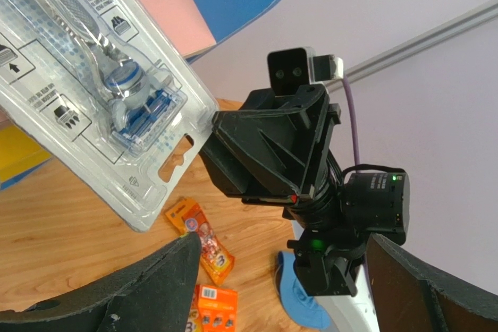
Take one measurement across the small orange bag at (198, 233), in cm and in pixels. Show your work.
Real size ≈ 18.2 cm
Edges: (177, 203), (228, 274)
Apparent size = √((228 - 177)² + (274 - 203)²) = 87 px
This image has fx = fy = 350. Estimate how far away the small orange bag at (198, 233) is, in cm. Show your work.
Distance = focal length × real size / apparent size = 350 × 18.2 / 87 = 73.2 cm
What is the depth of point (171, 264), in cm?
10.9
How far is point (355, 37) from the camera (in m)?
0.758
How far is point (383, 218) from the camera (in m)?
0.310
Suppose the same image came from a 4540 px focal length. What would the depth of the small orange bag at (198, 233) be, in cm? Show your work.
Distance = focal length × real size / apparent size = 4540 × 18.2 / 87 = 949.7 cm
